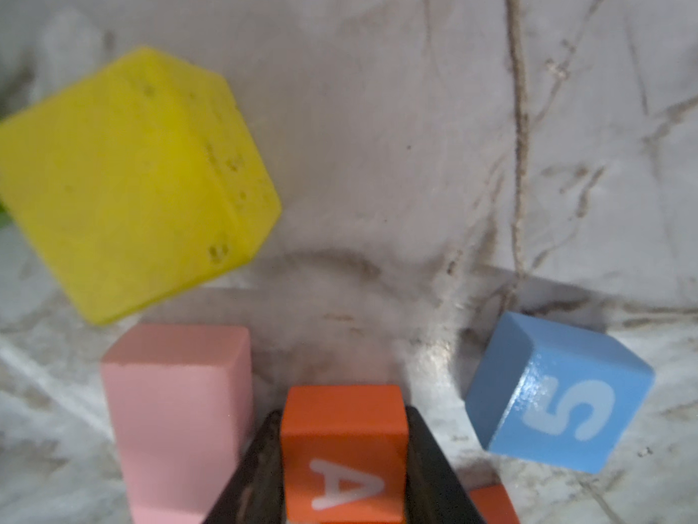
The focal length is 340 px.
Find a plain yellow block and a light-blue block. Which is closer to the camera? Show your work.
Plain yellow block: pixel (124, 172), depth ≈ 4.5 cm
Light-blue block: pixel (560, 384), depth ≈ 7.5 cm
Depths: 4.5 < 7.5
Answer: plain yellow block
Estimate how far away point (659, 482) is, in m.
0.104
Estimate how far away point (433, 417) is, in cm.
9.5
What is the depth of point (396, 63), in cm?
6.9
